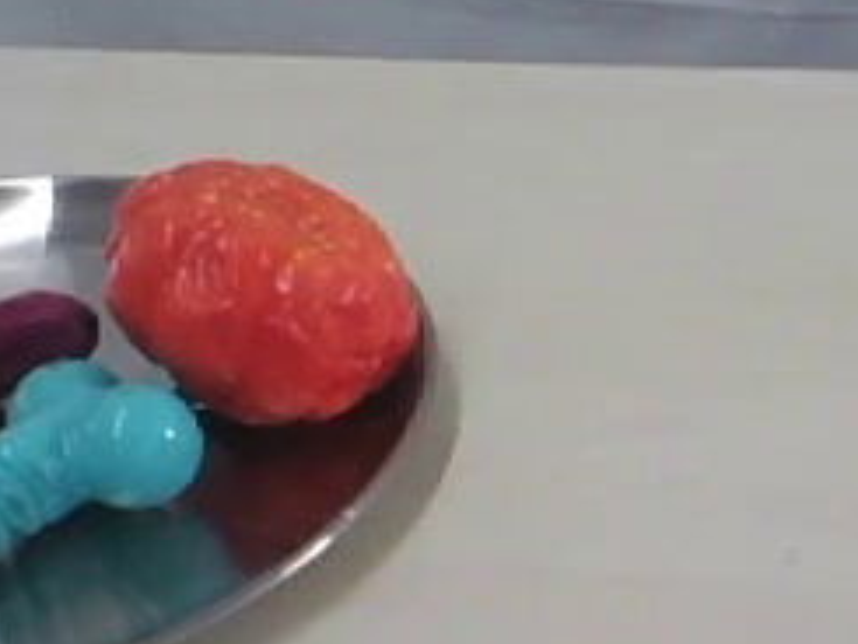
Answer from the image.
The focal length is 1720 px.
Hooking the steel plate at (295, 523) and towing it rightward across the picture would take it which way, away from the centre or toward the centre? Toward the centre
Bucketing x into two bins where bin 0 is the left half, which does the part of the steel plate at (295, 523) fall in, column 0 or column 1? Column 0
